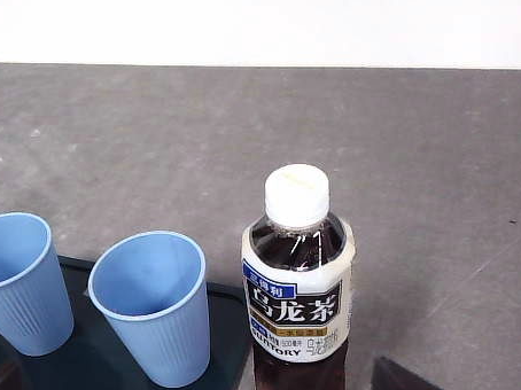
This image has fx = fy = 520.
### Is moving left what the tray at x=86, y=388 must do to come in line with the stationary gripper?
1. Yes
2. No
2

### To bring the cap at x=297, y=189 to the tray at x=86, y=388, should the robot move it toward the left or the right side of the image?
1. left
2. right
1

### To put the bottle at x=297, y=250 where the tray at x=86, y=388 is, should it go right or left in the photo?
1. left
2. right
1

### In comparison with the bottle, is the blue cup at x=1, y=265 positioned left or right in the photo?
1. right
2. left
2

